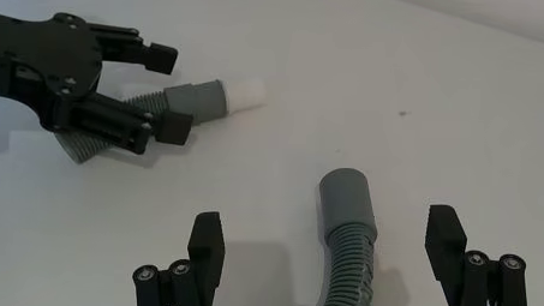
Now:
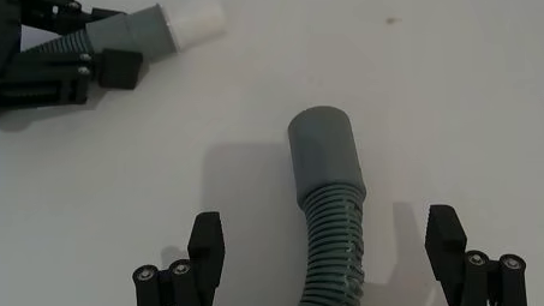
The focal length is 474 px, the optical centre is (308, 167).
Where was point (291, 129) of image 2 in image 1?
[320, 185]
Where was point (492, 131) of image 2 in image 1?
[473, 201]
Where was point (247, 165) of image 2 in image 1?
[279, 212]
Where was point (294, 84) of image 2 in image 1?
[318, 154]
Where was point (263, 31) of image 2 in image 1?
[295, 113]
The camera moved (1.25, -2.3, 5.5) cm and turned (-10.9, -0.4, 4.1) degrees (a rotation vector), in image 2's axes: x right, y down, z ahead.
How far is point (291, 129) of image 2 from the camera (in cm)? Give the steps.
In image 1: (320, 185)
Lens distortion: small
With the camera's turn undone = (320, 185) rotated by (10.9, 0.4, -4.1) degrees = (321, 93)
Shift in y = 93 - 129 = -36 px
Pixels from centre = 93 - 167 = -74 px
Depth = (focal length × move down - pixels from centre × move ahead) / shift = (474 × (-2.3) - (-74) × 5.5) / (-36) = (-1090.2 - (-407)) / (-36) = -683.2 / (-36) = 19.0 cm
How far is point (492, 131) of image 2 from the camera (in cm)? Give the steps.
In image 1: (473, 201)
Lens distortion: small
With the camera's turn undone = (473, 201) rotated by (10.9, 0.4, -4.1) degrees = (477, 98)
Shift in y = 98 - 131 = -33 px
Pixels from centre = 98 - 167 = -69 px
Depth = (focal length × move down - pixels from centre × move ahead) / shift = (474 × (-2.3) - (-69) × 5.5) / (-33) = (-1090.2 - (-379.5)) / (-33) = -710.7 / (-33) = 21.5 cm
